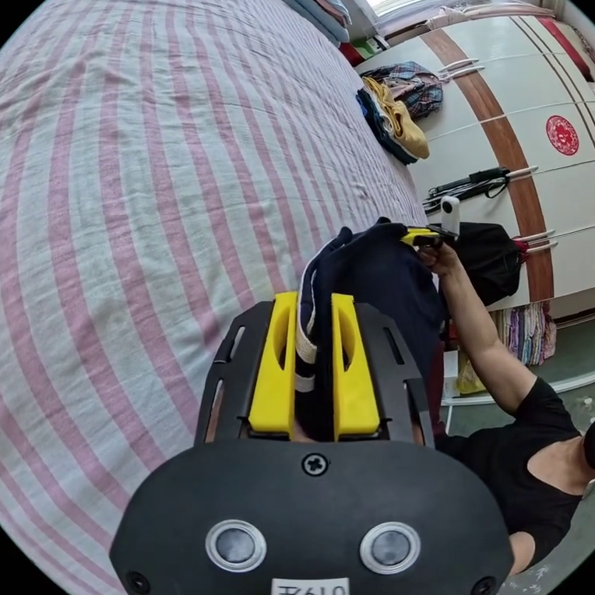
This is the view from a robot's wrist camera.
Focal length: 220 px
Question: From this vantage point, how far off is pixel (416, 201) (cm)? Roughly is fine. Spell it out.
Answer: ninety-five centimetres

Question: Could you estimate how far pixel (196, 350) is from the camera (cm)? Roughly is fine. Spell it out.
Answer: fifteen centimetres

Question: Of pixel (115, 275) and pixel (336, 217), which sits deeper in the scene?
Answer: pixel (336, 217)

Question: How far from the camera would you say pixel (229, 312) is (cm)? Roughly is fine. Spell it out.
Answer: eighteen centimetres

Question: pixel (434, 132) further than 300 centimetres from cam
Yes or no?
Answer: no

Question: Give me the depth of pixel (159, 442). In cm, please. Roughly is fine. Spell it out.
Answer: eleven centimetres

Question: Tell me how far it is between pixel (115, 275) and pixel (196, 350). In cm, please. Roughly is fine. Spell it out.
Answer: eight centimetres

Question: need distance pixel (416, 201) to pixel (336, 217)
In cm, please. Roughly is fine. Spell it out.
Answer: ninety-one centimetres

